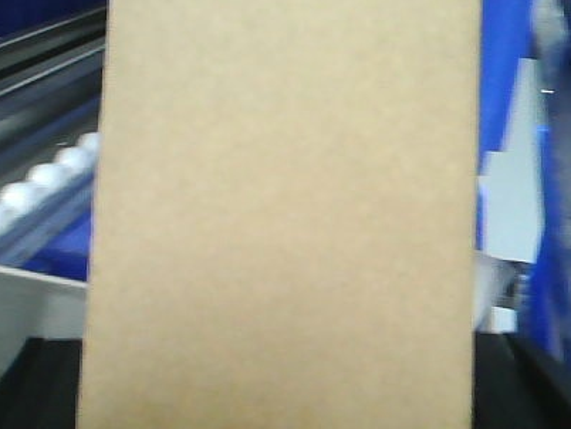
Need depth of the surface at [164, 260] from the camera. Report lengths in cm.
roughly 8.7 cm
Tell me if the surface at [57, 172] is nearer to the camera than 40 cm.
no
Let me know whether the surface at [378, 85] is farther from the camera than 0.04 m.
yes
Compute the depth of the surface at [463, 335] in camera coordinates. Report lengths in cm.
roughly 9.0 cm
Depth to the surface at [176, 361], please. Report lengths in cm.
roughly 8.7 cm
